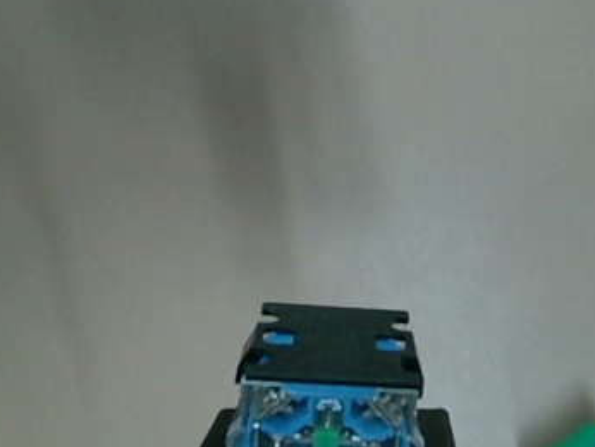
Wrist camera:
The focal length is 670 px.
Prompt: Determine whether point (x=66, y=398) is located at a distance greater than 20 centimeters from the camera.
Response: Yes.

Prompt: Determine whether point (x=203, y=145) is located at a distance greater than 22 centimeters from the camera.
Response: Yes.

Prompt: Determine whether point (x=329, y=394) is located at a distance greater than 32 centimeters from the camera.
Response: No.

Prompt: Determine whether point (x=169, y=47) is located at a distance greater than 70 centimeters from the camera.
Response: No.

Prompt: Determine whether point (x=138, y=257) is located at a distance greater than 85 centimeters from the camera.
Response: No.

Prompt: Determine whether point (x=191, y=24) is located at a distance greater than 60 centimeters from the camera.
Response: No.

